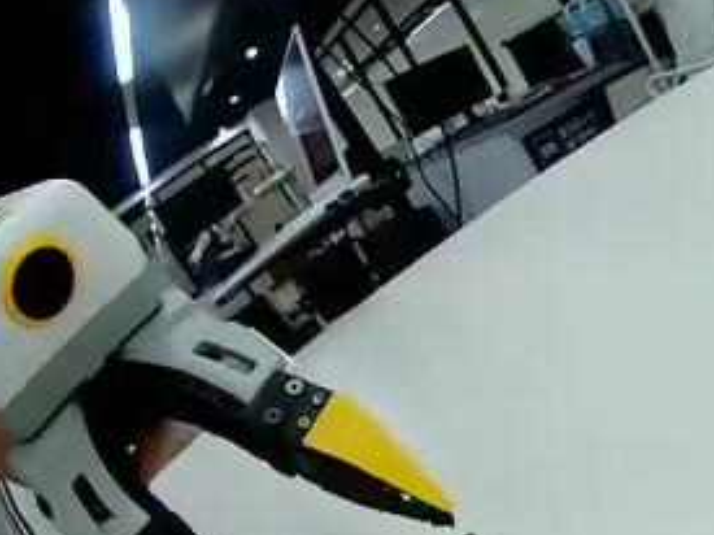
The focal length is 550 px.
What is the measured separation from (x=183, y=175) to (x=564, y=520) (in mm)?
5359

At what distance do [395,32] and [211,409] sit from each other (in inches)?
196.89

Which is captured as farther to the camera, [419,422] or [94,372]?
[419,422]

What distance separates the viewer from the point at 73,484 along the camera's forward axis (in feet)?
0.495

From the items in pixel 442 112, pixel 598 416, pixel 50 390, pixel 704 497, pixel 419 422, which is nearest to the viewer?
pixel 704 497

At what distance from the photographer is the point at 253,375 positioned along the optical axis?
0.572 ft

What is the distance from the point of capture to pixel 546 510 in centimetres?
18.1

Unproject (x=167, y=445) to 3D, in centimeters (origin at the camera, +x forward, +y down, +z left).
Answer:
(21.1, 6.9, 8.1)

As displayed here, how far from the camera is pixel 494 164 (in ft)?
6.933

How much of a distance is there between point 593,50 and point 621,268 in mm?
2400

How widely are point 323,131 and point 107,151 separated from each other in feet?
14.356

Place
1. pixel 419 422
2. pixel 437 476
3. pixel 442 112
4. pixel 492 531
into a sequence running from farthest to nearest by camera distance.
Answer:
pixel 442 112, pixel 419 422, pixel 437 476, pixel 492 531

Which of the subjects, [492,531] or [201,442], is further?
[201,442]

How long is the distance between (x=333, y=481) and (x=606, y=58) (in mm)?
2610

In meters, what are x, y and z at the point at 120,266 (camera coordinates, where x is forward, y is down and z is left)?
(0.175, -0.003, 0.080)

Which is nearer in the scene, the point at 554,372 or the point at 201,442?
the point at 554,372

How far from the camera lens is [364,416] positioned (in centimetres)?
15.8

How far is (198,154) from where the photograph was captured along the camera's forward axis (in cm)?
511.1

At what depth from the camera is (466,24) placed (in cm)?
403.2

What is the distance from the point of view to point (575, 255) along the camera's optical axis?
0.391 meters

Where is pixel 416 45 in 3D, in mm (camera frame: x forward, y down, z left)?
(4588, -1976, -445)

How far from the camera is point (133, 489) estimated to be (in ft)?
0.499

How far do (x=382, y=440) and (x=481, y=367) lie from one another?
181 mm
